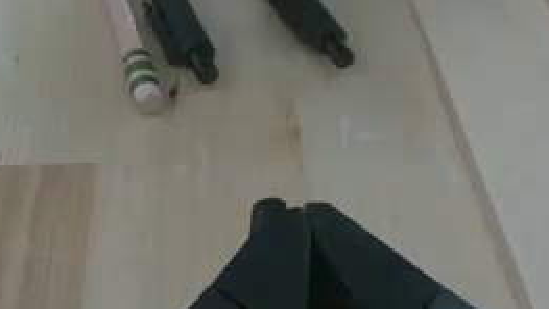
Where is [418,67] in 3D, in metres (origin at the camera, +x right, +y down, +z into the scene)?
(0.042, -0.026, 0.200)

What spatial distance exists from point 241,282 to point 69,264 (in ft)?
0.279

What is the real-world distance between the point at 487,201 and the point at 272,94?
63 mm

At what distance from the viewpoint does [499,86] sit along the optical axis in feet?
0.642

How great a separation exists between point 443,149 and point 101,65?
9.9 cm

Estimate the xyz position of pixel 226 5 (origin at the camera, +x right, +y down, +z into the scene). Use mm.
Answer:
(-16, -48, 217)

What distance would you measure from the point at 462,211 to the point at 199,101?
2.92 inches

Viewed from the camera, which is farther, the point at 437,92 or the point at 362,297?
the point at 437,92

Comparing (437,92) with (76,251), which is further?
(437,92)

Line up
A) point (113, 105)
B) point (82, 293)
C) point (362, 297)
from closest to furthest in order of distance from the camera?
1. point (362, 297)
2. point (82, 293)
3. point (113, 105)

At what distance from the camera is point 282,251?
86 millimetres

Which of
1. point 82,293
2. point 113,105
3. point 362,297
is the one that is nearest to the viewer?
point 362,297

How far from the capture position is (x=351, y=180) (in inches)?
6.67

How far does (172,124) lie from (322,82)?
45 mm

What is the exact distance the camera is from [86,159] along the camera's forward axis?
0.170 m

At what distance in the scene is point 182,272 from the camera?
14.9cm

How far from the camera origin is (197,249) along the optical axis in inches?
6.06

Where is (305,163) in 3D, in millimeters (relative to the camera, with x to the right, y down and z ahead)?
(8, 2, 173)

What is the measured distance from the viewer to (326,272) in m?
0.084

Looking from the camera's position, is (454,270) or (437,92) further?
(437,92)

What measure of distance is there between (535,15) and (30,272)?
0.560 feet

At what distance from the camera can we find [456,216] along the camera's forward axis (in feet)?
0.537

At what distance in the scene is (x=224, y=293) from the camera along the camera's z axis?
7.3 cm
